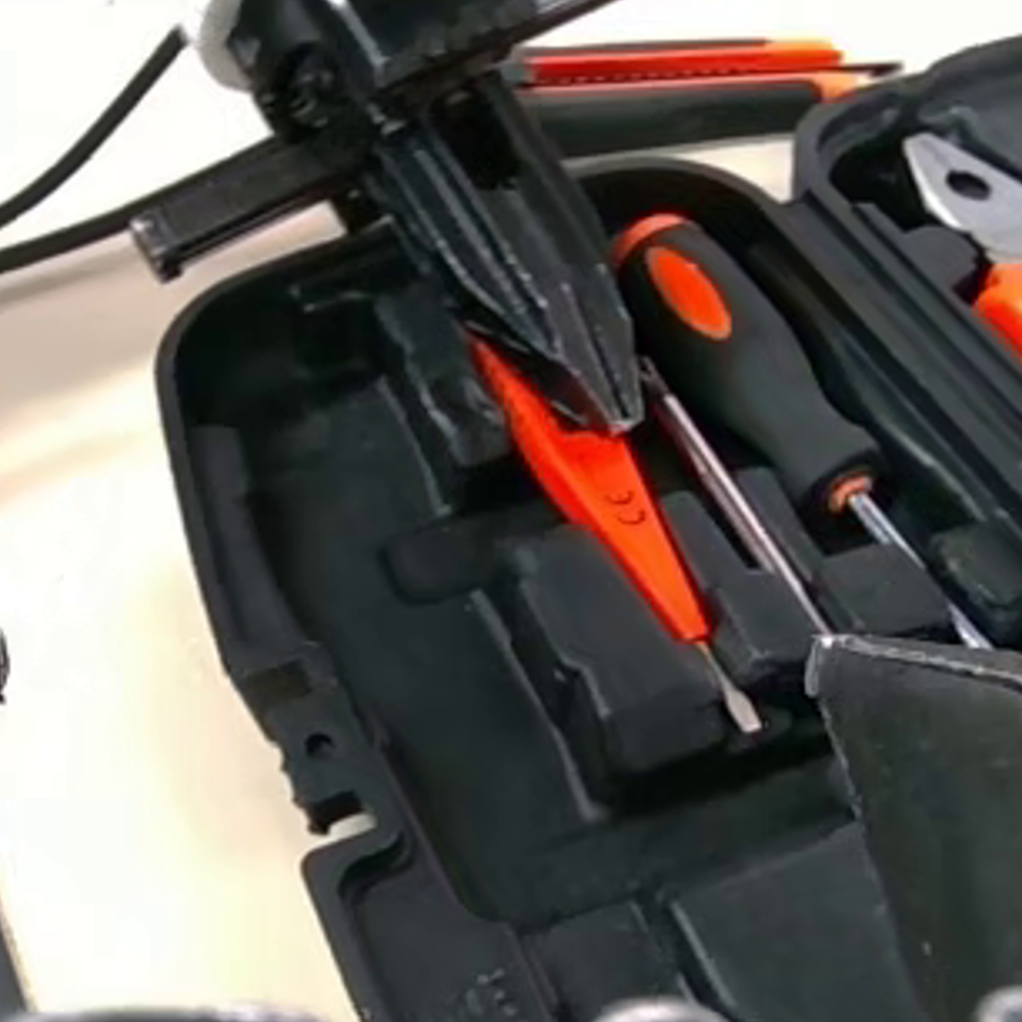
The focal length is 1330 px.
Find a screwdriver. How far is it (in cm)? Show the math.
Location: (726, 352)
Edges: (732, 435), (809, 366)
Span in the image = sqrt((809 - 732)^2 + (435 - 366)^2) = 103 px
Physical span: about 2.0 cm
Depth = focal length * physical span / span in the image = 1330 * 2.0 / 103 = 25.8 cm
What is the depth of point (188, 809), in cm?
23.7
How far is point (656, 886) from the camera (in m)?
0.206
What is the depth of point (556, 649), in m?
0.225
